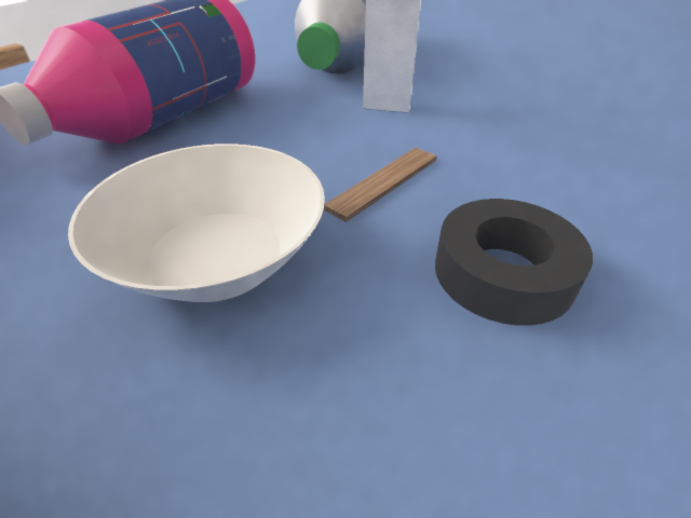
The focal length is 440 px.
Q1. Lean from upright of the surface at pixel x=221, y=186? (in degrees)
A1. 38

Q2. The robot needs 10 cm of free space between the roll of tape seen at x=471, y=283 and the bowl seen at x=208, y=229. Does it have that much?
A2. No.

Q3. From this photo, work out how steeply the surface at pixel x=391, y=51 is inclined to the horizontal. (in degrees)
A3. 90

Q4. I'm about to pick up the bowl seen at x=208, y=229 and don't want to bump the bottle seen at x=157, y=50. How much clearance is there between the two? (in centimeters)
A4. 6

